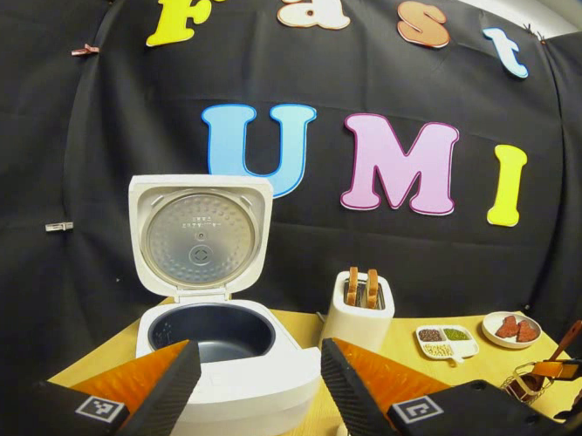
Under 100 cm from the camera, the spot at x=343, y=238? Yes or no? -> yes
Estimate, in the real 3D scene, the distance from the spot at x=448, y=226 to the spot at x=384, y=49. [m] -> around 0.637 m
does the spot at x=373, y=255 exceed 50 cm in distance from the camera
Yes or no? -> yes
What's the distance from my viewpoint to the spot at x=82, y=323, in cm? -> around 76.9 cm
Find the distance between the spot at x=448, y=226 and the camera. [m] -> around 0.732 m
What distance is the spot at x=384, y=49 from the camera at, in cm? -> around 68.2 cm
